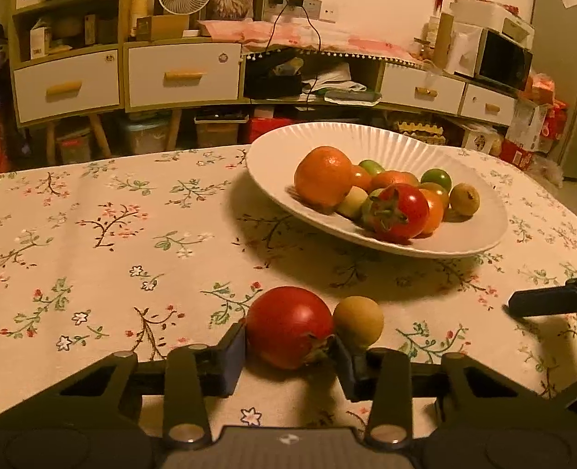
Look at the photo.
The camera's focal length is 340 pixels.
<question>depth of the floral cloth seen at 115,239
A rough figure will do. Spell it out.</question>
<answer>Eight inches</answer>
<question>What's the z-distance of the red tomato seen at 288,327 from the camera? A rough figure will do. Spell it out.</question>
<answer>Five inches</answer>
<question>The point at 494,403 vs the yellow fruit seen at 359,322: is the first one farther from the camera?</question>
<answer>No</answer>
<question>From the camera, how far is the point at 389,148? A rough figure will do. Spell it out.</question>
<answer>Thirteen inches</answer>
